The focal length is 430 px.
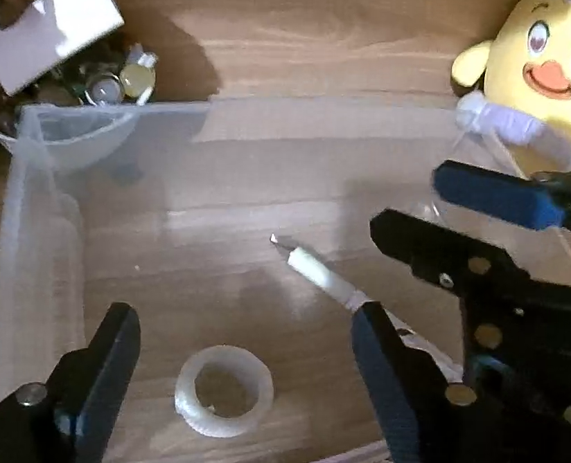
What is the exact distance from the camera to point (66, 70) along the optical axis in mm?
196

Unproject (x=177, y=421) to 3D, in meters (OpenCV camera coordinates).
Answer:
(-0.046, 0.086, 0.173)

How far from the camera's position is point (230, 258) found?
0.230 meters

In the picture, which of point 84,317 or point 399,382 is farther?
point 84,317

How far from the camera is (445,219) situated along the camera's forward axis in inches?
11.32

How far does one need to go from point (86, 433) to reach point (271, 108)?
6.44 inches

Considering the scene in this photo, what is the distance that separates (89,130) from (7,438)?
0.150 meters

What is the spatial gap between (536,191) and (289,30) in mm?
223

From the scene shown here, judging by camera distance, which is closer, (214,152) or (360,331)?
(360,331)

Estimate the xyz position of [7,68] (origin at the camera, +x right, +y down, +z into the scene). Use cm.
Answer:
(-13.7, -8.0, 16.7)

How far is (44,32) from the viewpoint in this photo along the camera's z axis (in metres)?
0.165

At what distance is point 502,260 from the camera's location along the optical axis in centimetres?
12.0

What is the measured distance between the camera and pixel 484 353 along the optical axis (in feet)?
0.300

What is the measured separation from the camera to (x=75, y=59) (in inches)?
7.90

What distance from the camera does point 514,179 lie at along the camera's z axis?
0.487 feet

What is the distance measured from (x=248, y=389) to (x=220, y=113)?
12.3 centimetres

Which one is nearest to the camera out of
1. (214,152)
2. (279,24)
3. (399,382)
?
(399,382)
